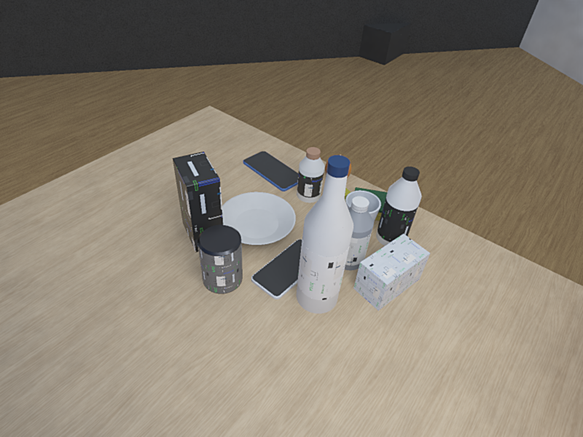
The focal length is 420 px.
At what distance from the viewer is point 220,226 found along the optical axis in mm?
737

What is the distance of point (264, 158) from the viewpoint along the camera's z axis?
3.511 ft

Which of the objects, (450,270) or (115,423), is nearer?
(115,423)

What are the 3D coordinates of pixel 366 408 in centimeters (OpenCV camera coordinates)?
(11.3, 28.3, 62.9)

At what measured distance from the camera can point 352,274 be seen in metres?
0.818

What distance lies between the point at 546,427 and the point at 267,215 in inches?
23.99

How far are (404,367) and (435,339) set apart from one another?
83mm

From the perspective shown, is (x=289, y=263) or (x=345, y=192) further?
(x=345, y=192)

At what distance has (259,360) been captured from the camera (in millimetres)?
675

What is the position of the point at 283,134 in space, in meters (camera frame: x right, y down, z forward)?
(-0.056, -0.566, 2.834)

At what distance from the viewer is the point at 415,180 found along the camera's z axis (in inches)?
30.66

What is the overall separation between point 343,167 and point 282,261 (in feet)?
1.027

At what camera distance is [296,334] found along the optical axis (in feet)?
2.341

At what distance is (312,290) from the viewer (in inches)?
27.86

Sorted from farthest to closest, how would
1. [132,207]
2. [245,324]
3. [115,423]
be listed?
[132,207] → [245,324] → [115,423]

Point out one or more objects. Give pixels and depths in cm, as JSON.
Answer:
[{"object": "plate", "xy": [259, 217], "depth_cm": 91.5}, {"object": "bottle", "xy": [326, 242], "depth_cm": 62.4}, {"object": "box", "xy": [197, 194], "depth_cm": 74.2}]

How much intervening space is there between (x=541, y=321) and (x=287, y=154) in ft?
2.210

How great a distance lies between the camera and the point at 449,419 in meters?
0.625
